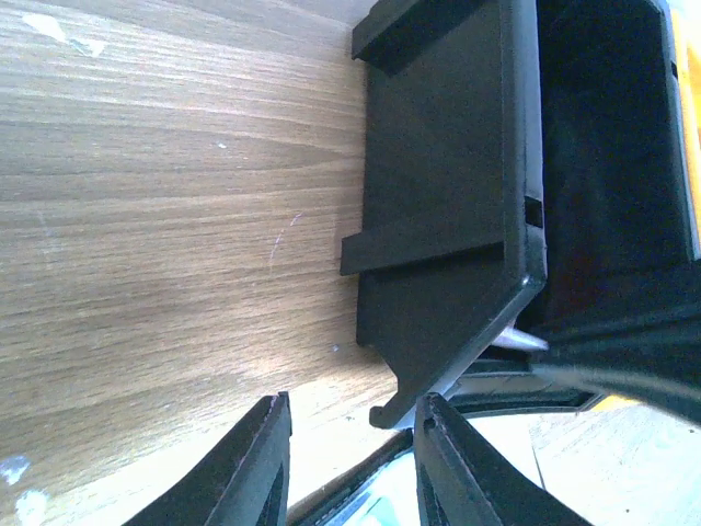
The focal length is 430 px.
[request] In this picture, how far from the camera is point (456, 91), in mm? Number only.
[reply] 132
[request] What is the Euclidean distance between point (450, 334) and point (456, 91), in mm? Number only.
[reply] 75
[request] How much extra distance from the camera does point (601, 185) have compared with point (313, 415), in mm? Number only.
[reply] 48
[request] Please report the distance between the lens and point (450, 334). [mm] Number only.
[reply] 113
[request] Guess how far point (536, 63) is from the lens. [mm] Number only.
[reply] 112
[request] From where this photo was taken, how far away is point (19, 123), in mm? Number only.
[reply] 110
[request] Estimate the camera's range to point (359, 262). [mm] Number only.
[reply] 152
